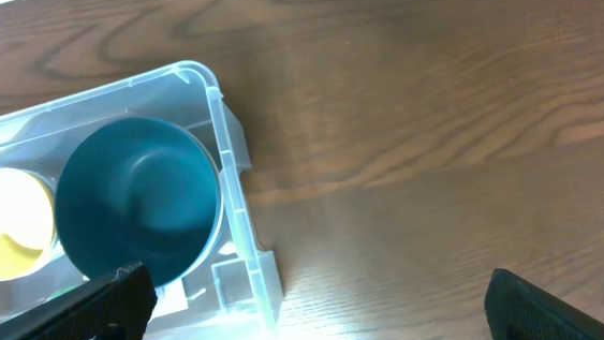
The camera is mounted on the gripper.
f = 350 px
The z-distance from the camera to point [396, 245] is 39.8 cm.
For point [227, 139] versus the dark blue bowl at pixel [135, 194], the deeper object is the dark blue bowl at pixel [135, 194].
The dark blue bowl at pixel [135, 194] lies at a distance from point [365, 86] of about 29.6 cm.
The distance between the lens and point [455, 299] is 38.5 cm.
